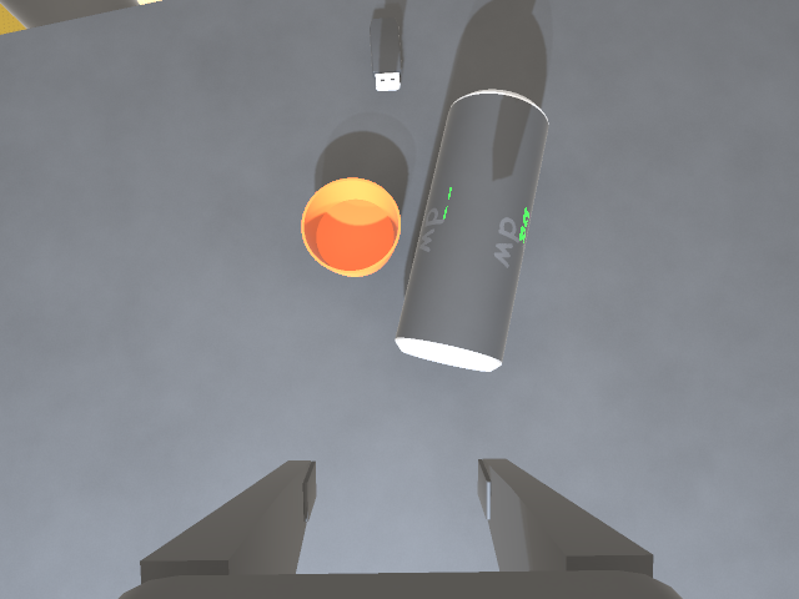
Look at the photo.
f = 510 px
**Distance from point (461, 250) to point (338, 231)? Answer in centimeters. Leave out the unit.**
8

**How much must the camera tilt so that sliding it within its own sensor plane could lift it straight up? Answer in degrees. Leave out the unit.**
80

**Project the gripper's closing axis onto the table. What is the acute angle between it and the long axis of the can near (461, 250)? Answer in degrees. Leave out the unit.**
76

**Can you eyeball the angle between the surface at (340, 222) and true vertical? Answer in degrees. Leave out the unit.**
90

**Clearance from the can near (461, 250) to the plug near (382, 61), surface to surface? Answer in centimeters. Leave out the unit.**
4

